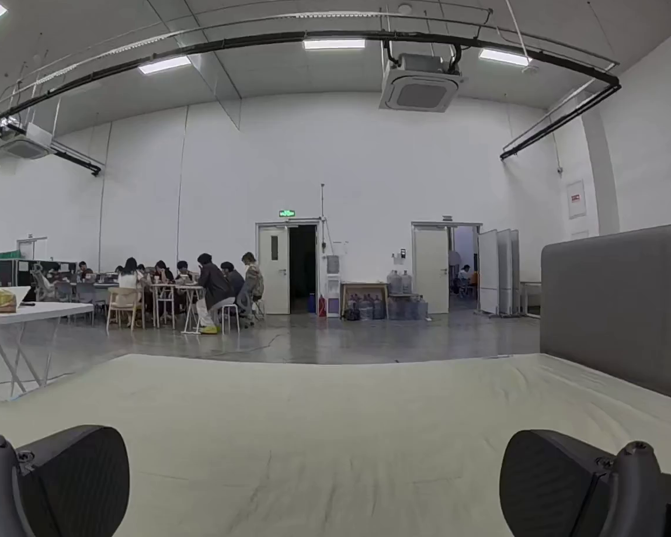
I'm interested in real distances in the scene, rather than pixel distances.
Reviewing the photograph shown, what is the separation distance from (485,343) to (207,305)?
405.0 cm

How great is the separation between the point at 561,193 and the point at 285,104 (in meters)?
7.616

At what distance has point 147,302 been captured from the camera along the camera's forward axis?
5.344 m

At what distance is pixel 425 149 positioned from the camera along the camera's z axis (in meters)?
7.553

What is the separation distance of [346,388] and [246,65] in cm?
725.1

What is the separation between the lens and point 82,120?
6.797 metres

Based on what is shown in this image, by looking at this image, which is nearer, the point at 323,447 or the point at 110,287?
the point at 323,447

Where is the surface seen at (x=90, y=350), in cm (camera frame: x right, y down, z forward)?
(-285.7, 96.6, 311.5)

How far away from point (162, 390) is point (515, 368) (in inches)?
50.85

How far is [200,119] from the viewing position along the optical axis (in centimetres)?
742.8

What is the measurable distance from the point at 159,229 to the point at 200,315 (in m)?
3.823

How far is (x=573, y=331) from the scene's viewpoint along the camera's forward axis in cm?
113.1

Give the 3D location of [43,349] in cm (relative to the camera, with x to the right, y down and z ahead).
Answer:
(-357.7, 99.0, 294.5)

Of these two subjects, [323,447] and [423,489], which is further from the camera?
[323,447]

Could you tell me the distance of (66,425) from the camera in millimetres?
576

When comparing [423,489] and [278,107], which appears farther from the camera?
[278,107]

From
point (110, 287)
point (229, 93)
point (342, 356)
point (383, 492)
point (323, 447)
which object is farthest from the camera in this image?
point (229, 93)

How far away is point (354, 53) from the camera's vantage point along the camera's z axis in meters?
5.958

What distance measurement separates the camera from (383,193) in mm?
7513

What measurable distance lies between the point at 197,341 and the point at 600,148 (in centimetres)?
963.4

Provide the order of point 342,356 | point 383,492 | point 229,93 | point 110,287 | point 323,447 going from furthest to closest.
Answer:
point 229,93 → point 110,287 → point 342,356 → point 323,447 → point 383,492

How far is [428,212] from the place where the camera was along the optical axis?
296.28 inches

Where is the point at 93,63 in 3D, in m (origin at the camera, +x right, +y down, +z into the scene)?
(-4.814, -4.169, 4.642)
